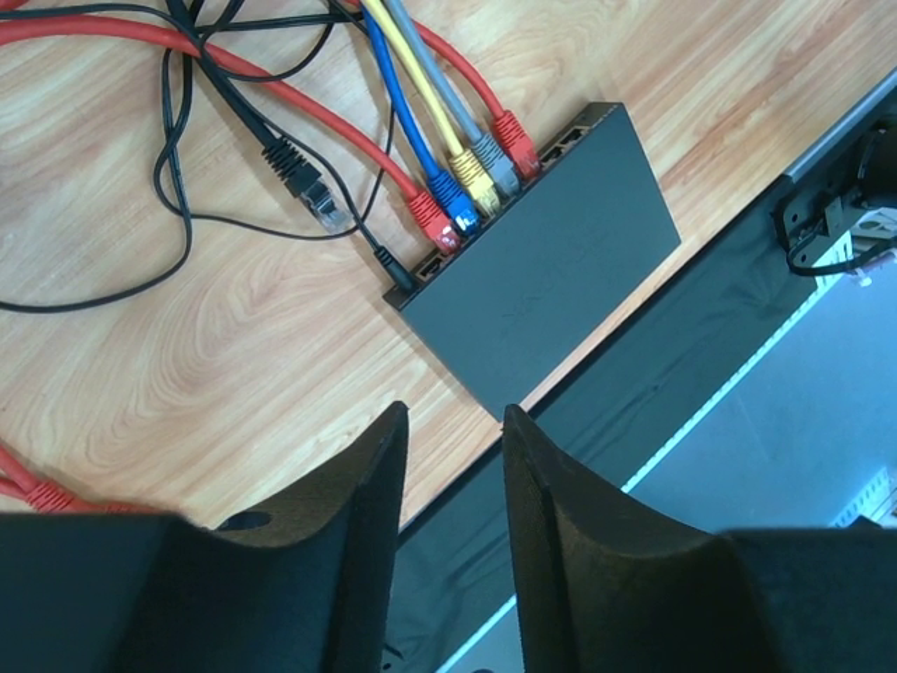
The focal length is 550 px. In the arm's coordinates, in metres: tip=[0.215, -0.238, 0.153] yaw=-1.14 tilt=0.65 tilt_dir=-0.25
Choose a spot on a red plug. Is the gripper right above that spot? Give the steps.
Red plug: pixel (515, 140)
Spot straight below the gripper: (329, 284)
Error right in the picture: about 0.093 m
Error up in the picture: about 0.067 m
Picture right, in the arm's axes = (cos(yaw), sin(yaw)) = (cos(-1.14), sin(-1.14)) = (0.418, -0.909)
Picture up, in the arm's axes = (-sin(yaw), cos(yaw)) = (0.909, 0.418)
Move = error right * picture right + error up * picture up = 0.093 * (0.418, -0.909) + 0.067 * (0.909, 0.418) = (0.100, -0.057) m
New position = tip + move = (0.215, -0.238) + (0.100, -0.057) = (0.315, -0.295) m
Length of the move = sqrt(0.100^2 + (-0.057)^2) = 0.115 m
Lined up (within 0.02 m)? 0.115 >= 0.02, so no
